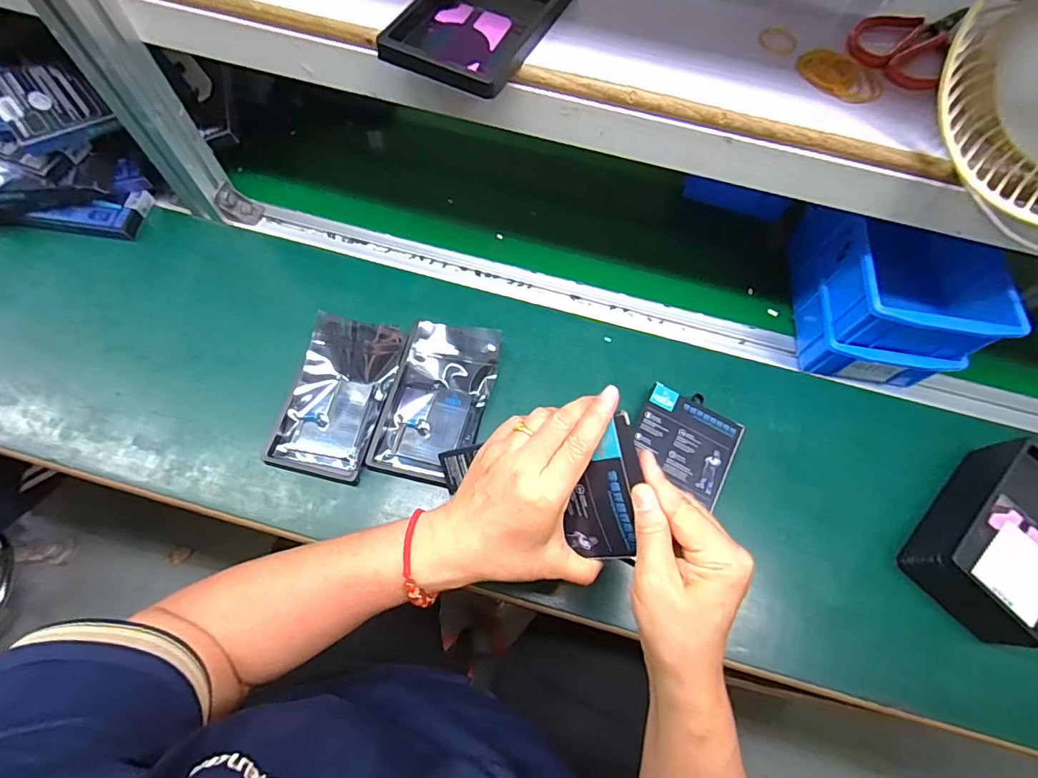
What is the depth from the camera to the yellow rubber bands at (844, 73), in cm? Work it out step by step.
Edges: (798, 57), (880, 94)
Real size parallel to the image plane ≈ 6.8 cm
Size in pixels = sqrt((880 - 798)^2 + (94 - 57)^2) = 90 px
Focal length ≈ 490 px
Distance = focal length * real size / size in pixels = 490 * 6.8 / 90 = 37.0 cm
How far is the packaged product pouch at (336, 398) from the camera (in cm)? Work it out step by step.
Edges: (364, 323), (308, 473)
Real size parallel to the image plane ≈ 15.5 cm
Size in pixels = sqrt((364 - 308)^2 + (473 - 323)^2) = 160 px
Distance = focal length * real size / size in pixels = 490 * 15.5 / 160 = 47.5 cm
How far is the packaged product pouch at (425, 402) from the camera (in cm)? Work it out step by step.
Edges: (463, 327), (411, 478)
Real size parallel to the image plane ≈ 15.5 cm
Size in pixels = sqrt((463 - 411)^2 + (478 - 327)^2) = 160 px
Distance = focal length * real size / size in pixels = 490 * 15.5 / 160 = 47.5 cm
